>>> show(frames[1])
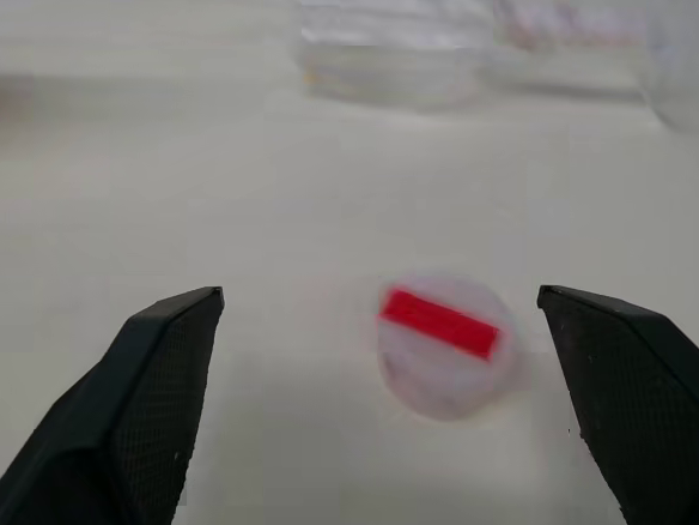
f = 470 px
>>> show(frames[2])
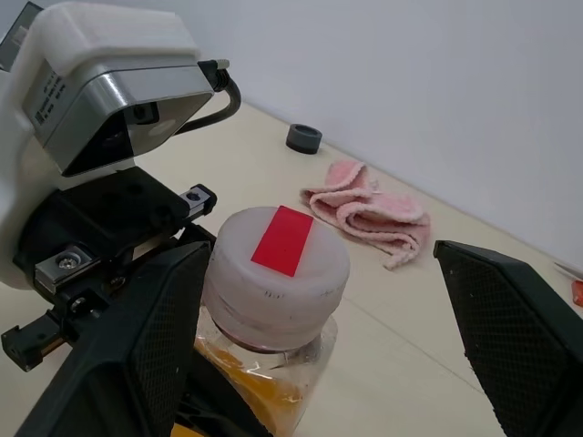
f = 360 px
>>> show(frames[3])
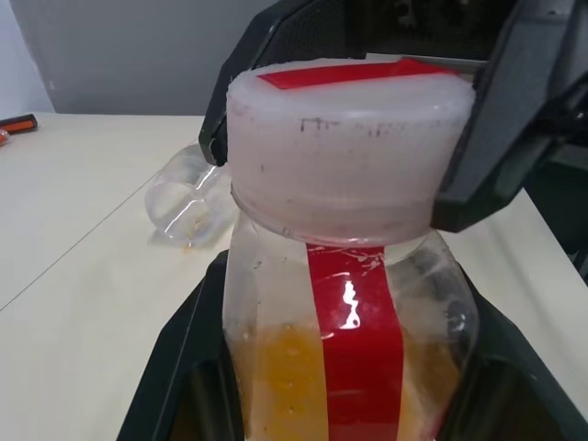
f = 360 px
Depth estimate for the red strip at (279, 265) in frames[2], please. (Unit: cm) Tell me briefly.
Close to 9.5 centimetres.

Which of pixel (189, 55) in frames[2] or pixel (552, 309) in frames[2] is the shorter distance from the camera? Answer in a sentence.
Pretty sure it's pixel (552, 309) in frames[2].

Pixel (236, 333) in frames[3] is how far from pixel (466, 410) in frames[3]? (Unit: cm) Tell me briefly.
approx 4.2 centimetres

